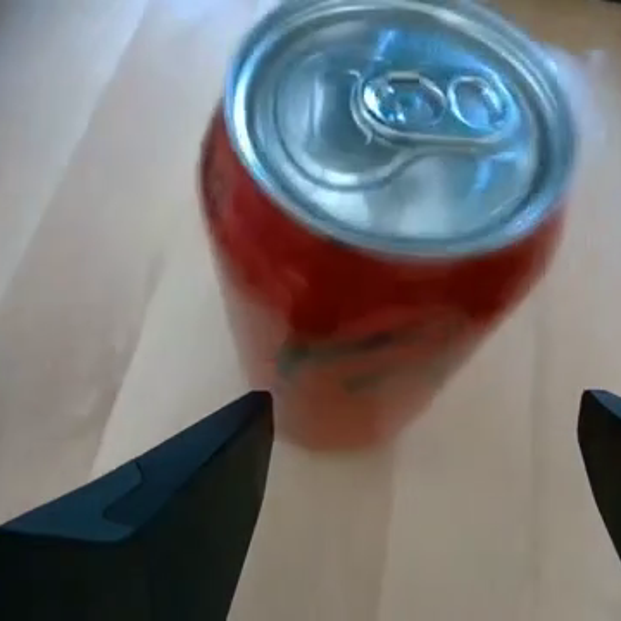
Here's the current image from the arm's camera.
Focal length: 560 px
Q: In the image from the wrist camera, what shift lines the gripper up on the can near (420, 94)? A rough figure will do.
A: 2 mm to the left, then 58 mm up
